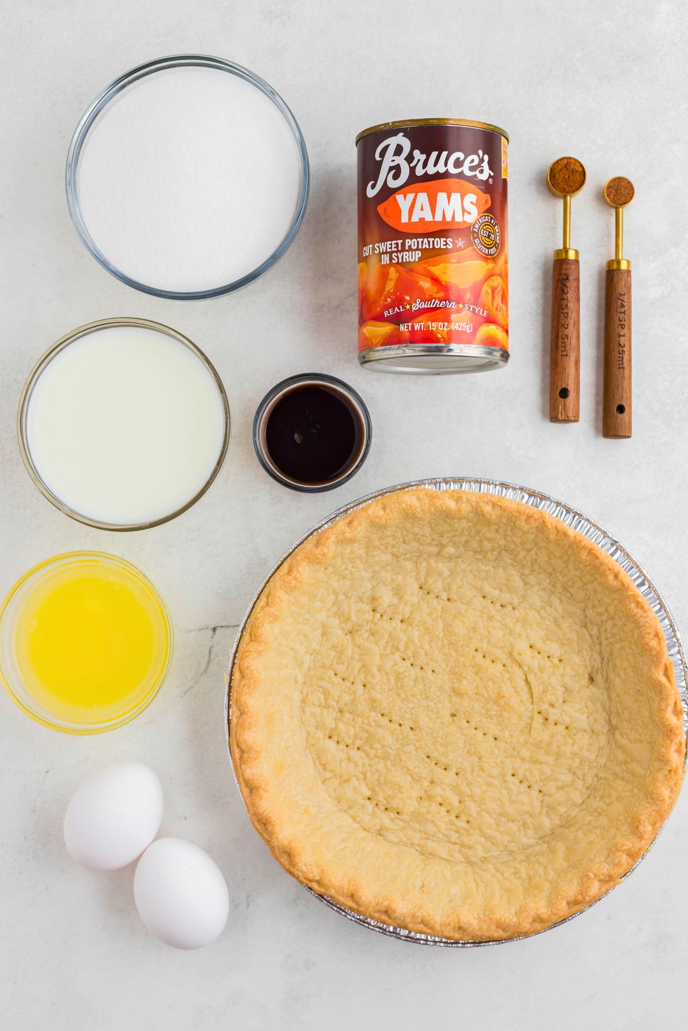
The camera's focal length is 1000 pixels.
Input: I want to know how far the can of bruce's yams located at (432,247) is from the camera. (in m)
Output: approximately 0.463 m
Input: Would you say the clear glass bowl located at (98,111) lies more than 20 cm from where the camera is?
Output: yes
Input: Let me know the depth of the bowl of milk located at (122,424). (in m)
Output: approximately 0.500 m
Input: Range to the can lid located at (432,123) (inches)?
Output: approximately 18.0 in
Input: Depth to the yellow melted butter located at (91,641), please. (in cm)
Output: approximately 51.4 cm
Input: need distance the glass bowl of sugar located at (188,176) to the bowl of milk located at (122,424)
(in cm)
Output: approximately 12.7 cm
